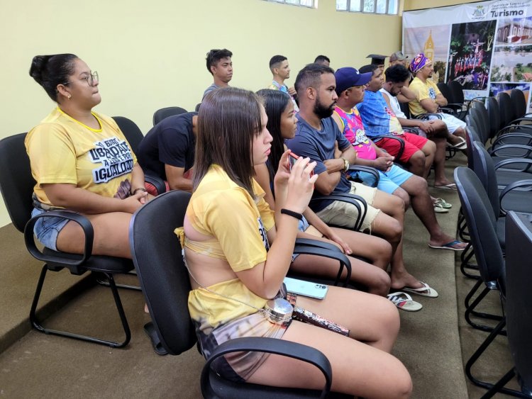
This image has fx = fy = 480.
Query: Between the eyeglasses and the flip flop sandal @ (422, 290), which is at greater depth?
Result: The flip flop sandal
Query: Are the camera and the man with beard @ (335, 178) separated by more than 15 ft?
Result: No
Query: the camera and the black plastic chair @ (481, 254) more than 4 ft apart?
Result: Yes
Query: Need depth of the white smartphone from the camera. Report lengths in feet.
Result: 5.0 ft
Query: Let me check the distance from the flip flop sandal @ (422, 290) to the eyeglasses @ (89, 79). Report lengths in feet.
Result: 5.5 ft
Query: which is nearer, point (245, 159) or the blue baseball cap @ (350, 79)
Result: Point (245, 159)
